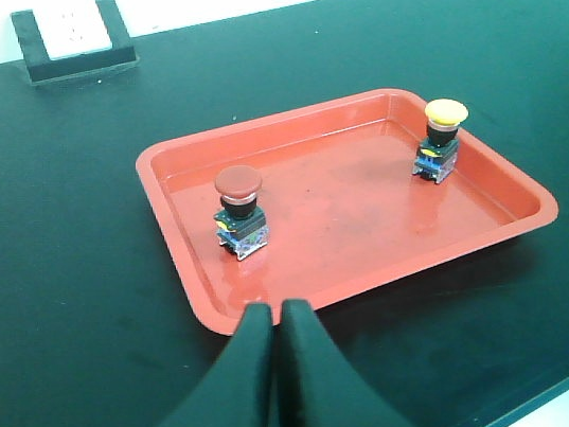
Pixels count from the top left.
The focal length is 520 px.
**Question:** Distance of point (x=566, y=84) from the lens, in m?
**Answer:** About 0.694 metres.

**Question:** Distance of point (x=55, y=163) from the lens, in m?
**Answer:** About 0.575 metres.

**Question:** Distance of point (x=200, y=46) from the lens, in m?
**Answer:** About 0.804 metres.

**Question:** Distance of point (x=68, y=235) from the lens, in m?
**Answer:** About 0.486 metres.

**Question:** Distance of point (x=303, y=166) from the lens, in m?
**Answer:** About 0.559 metres.

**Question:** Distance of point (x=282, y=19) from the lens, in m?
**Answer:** About 0.878 metres.

